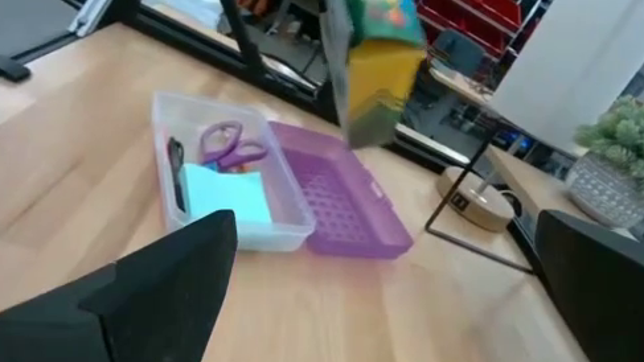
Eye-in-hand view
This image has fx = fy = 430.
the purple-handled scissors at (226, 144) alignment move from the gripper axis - 14 centimeters to the left / 10 centimeters down
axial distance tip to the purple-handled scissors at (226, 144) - 35 centimeters
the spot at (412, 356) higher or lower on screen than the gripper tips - lower
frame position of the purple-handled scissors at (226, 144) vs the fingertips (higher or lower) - higher
